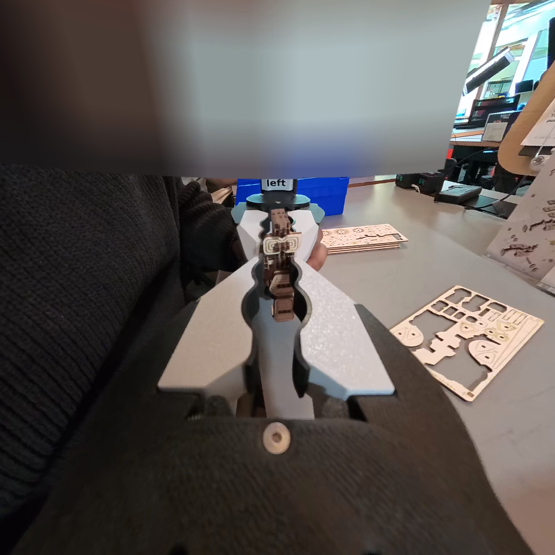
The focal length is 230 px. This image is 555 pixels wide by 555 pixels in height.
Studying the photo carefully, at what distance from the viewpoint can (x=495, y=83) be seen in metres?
4.402

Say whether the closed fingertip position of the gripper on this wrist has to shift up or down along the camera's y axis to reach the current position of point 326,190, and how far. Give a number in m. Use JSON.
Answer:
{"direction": "up", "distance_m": 0.203}

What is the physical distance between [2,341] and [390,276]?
0.401 m

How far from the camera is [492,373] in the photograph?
0.218 m

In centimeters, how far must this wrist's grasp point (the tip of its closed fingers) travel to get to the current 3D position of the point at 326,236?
35.3

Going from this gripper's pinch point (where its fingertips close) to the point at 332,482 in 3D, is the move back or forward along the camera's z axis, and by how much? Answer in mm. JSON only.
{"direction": "back", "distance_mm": 109}

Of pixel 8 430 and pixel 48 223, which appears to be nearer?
pixel 8 430

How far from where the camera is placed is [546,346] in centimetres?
24.0

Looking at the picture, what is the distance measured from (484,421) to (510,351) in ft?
0.311

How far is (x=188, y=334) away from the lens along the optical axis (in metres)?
0.079

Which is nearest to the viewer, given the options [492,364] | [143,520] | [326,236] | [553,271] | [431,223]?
[143,520]

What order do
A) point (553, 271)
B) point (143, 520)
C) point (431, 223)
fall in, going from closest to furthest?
1. point (143, 520)
2. point (553, 271)
3. point (431, 223)

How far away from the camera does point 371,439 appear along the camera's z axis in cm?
5.0

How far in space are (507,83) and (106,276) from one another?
6891mm

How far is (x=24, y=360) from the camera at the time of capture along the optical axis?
111 mm

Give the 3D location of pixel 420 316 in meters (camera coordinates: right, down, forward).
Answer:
(0.178, 0.049, 0.290)

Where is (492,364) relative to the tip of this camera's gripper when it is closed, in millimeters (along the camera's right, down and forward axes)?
(208, 99, 73)

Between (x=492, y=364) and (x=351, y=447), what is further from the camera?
(x=492, y=364)

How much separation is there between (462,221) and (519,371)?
0.415m

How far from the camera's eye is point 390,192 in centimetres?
76.6

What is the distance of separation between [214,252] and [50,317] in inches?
10.63

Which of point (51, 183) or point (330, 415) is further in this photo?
point (51, 183)

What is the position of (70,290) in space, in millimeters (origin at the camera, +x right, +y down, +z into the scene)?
(-119, 8, 134)

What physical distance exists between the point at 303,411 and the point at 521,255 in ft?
1.286

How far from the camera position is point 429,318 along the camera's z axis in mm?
286

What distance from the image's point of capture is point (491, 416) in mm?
190

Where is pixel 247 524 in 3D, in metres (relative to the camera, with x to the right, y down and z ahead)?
(-0.005, 0.042, 0.039)
